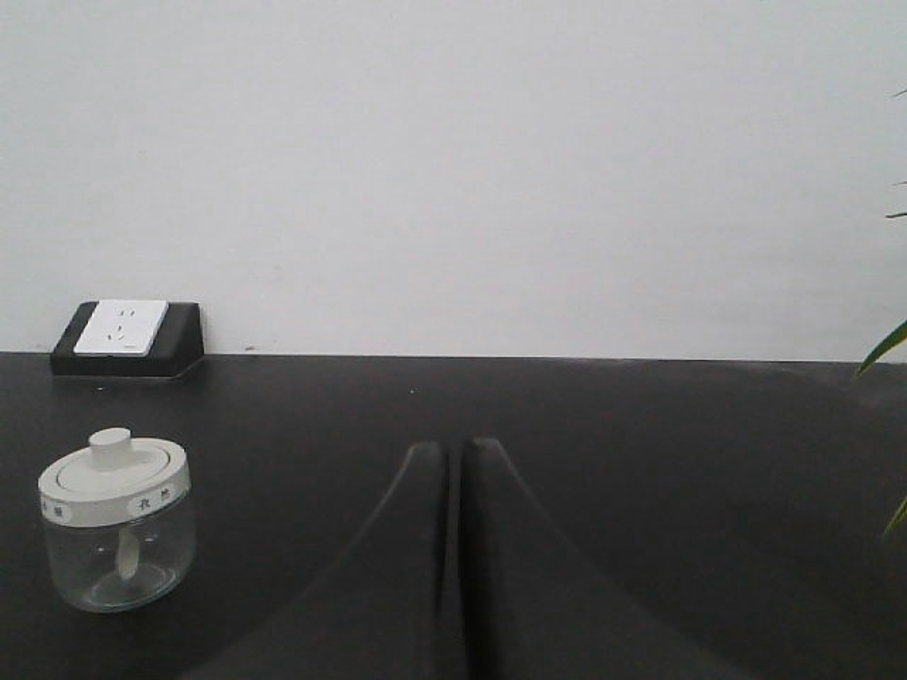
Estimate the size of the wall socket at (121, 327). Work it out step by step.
True size ≈ 8.8 cm
Opposite edges: (85, 327), (159, 327)
Apparent size = 159 - 85 = 74 px
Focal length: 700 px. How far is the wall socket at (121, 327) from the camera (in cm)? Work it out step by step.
Depth = focal length × true size / apparent size = 700 × 8.8 / 74 = 83.2 cm
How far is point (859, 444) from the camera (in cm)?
64.0
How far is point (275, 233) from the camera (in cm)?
85.5
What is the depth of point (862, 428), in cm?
67.4
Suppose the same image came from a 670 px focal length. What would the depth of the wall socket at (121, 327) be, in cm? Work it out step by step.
Depth = focal length × true size / apparent size = 670 × 8.8 / 74 = 79.7 cm
